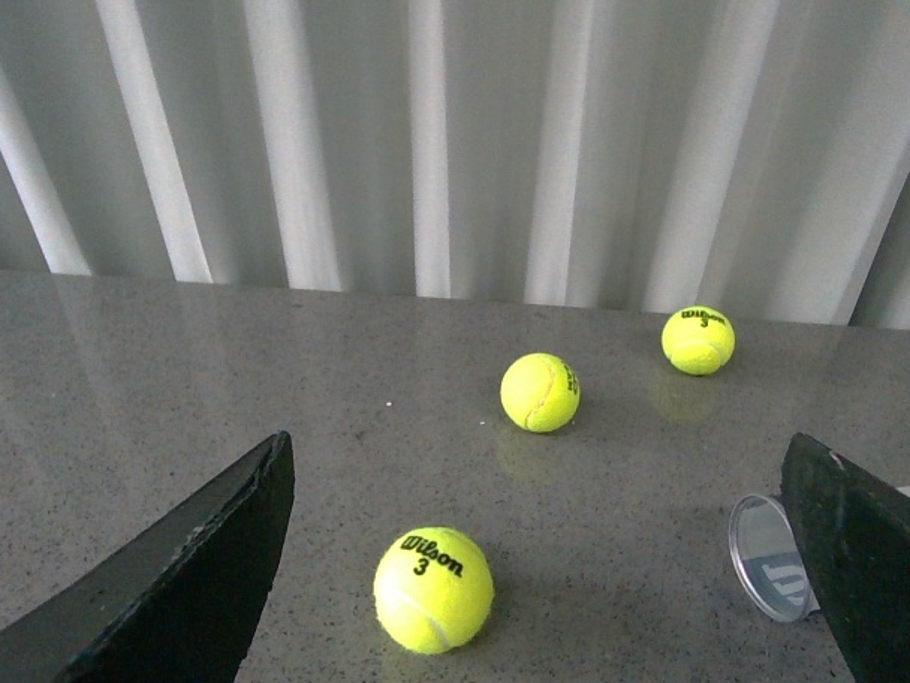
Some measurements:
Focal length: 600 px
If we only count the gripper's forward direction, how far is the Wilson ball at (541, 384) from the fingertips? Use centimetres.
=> 32.4 centimetres.
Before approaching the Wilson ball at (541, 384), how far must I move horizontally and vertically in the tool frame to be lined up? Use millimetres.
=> 43 millimetres right / 211 millimetres down.
